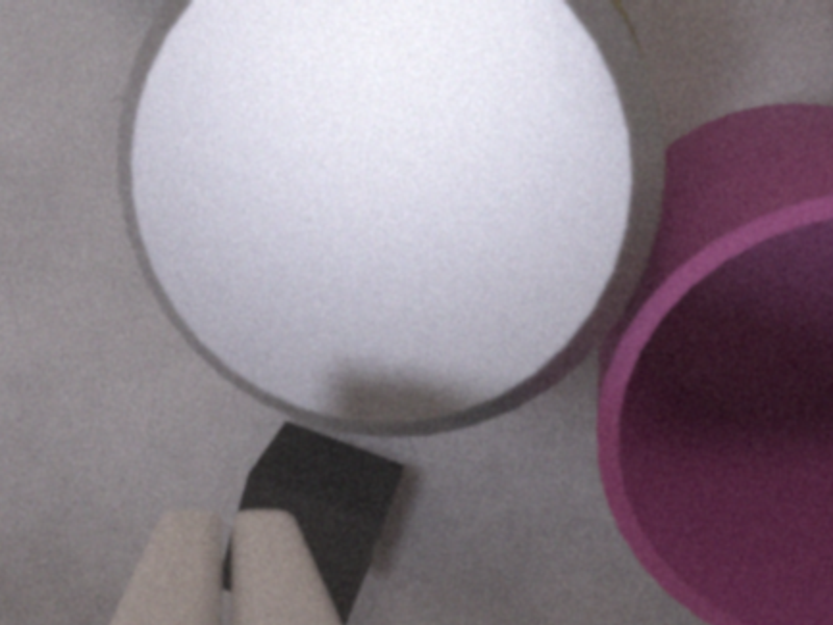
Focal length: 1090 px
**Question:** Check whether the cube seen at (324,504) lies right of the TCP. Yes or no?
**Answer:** yes

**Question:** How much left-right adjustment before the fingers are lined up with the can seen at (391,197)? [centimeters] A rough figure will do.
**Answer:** 2 to the right

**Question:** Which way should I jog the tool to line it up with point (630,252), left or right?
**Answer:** right

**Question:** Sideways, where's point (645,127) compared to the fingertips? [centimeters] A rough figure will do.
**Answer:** 5 to the right

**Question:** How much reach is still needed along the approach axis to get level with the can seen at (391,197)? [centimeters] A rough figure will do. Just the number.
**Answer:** 4

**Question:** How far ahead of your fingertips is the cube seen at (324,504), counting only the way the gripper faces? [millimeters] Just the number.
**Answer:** 104

